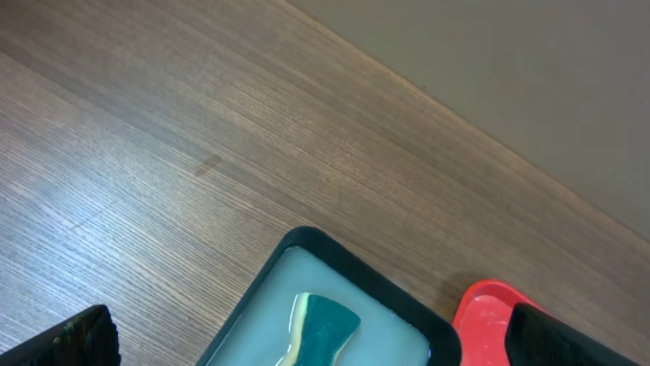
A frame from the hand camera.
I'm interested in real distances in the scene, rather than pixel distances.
Euclidean distance the spot at pixel column 596, row 167 to the spot at pixel column 161, row 205 ... 0.513 meters
the spot at pixel column 465, row 312 z distance from camera ... 0.404 meters
the spot at pixel column 370, row 295 depth value ... 0.375 meters
camera range to the spot at pixel column 476, row 277 ... 0.434 meters
foreground pick, the spot at pixel column 596, row 167 vs the spot at pixel column 205, row 293 ... the spot at pixel column 205, row 293
distance from the spot at pixel column 476, row 277 to the spot at pixel column 21, row 63 ... 0.514 meters
the spot at pixel column 21, row 63 observed depth ... 0.365 meters
